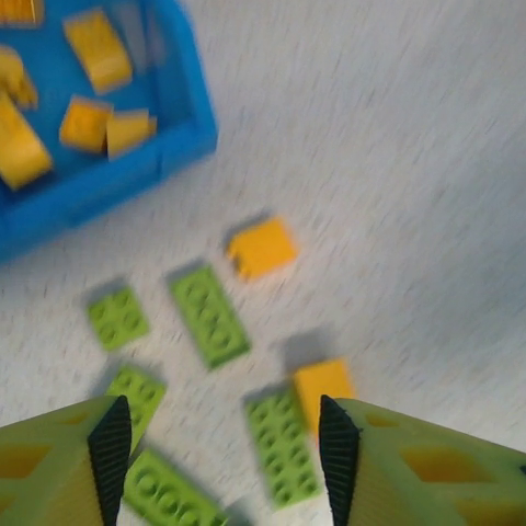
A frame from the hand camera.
longest extent of the lime green lego at (276, 426) = 64 mm
longest side of the green brick at (215, 328) = 62 mm
the green brick at (215, 328) grasp width = 32 mm
